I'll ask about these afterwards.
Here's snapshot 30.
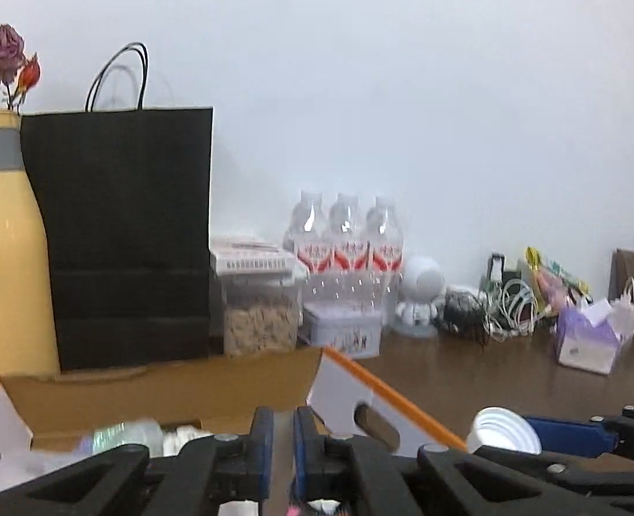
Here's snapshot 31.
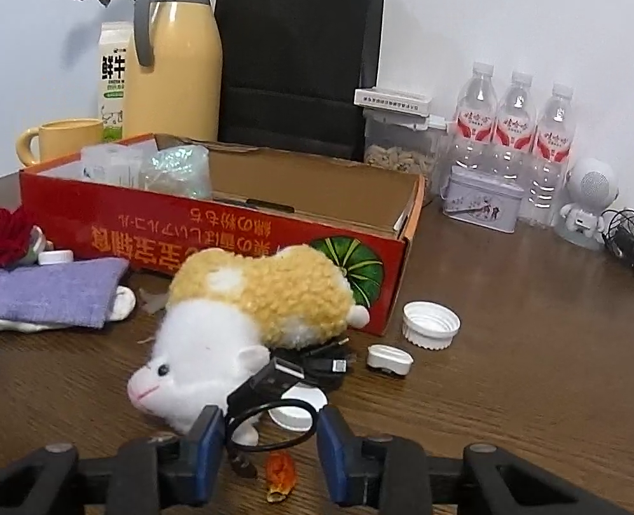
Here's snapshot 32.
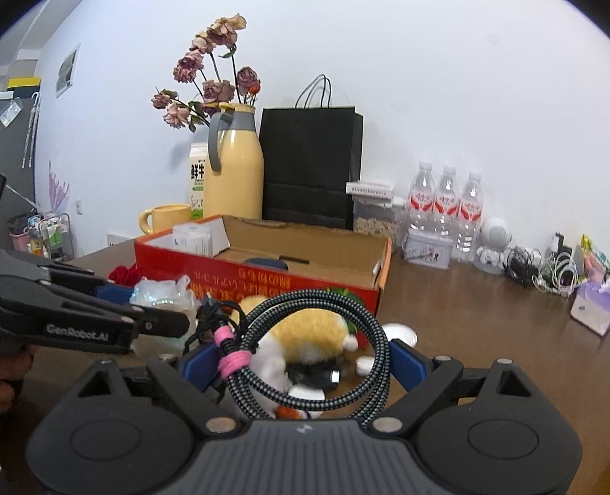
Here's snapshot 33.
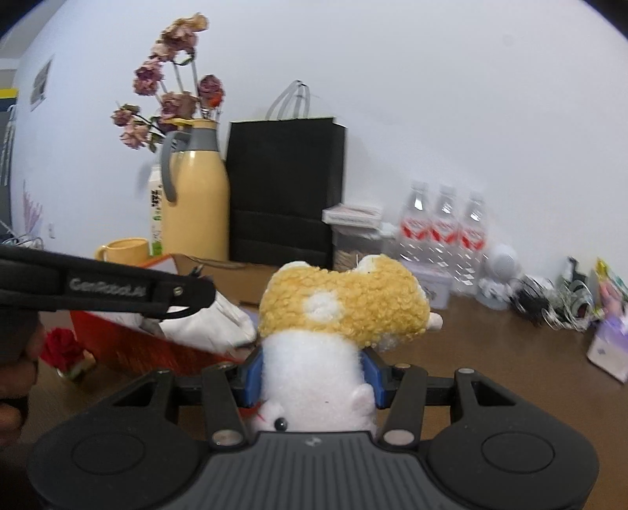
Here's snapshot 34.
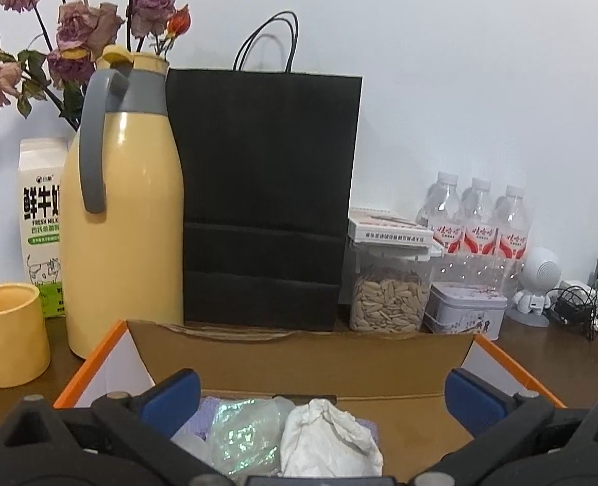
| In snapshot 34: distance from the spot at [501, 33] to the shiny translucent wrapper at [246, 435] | 27.4 in |
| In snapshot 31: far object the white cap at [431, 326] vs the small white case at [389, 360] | the white cap |
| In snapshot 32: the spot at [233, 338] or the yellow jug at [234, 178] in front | the spot at [233, 338] |
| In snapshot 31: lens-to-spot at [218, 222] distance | 12.4 in |
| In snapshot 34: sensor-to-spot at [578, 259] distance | 24.3 in |
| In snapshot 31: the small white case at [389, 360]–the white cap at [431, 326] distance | 2.4 in |
